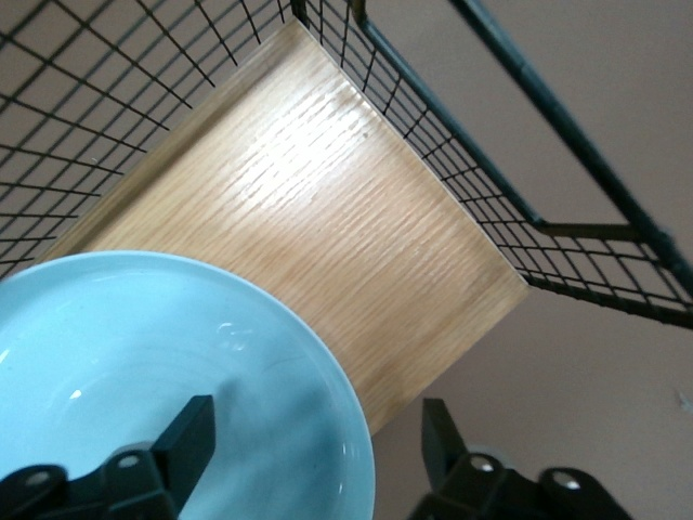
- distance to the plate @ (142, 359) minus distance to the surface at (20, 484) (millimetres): 71
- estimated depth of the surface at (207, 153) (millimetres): 172
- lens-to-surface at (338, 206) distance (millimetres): 177
